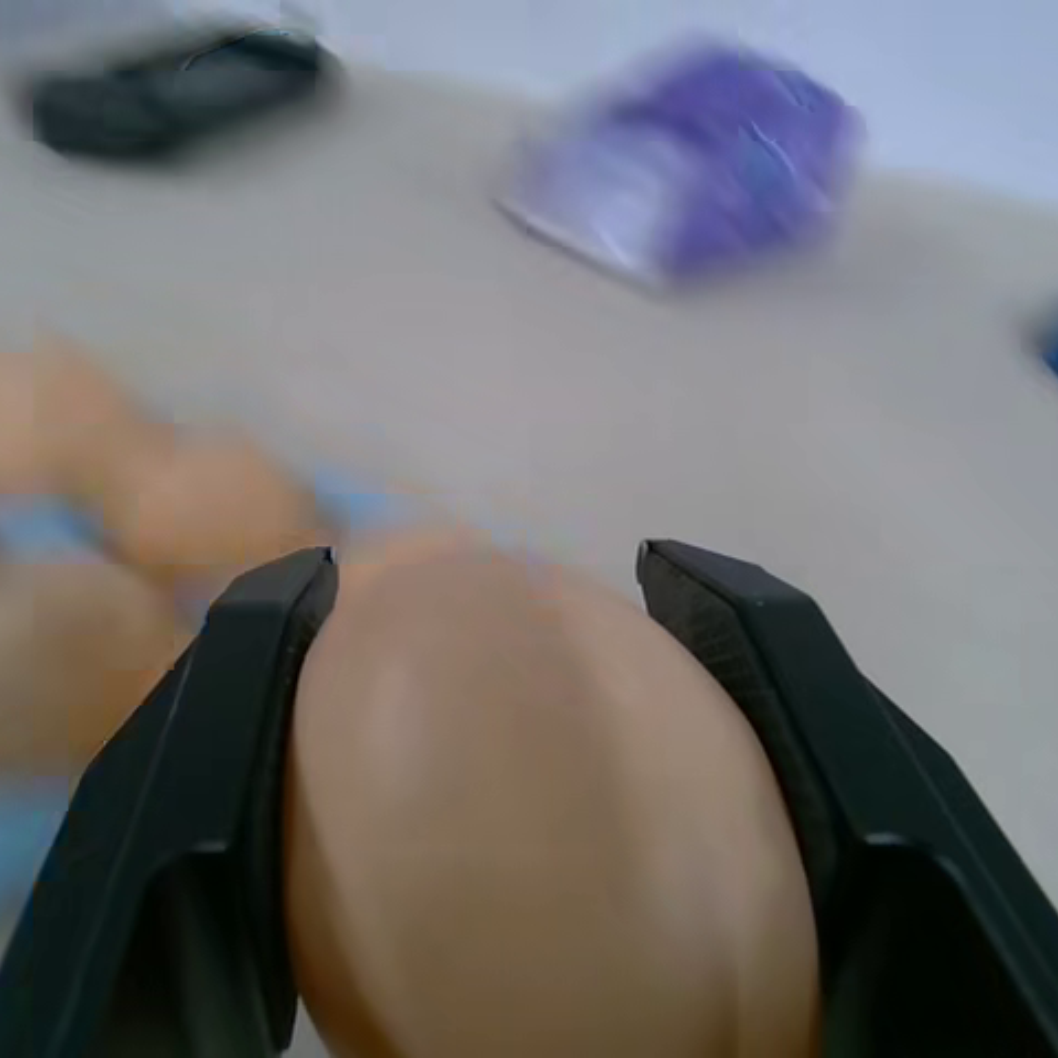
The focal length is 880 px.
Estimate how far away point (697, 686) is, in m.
0.070
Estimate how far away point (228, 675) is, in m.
0.068
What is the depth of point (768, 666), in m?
0.069
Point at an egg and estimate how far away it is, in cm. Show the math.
Pixel: (541, 854)
Edges: (287, 795), (779, 795)
Apparent size = 779 - 287 = 492 px
Actual size ≈ 3.6 cm
Distance = focal length · actual size / apparent size = 880 · 3.6 / 492 = 6.4 cm
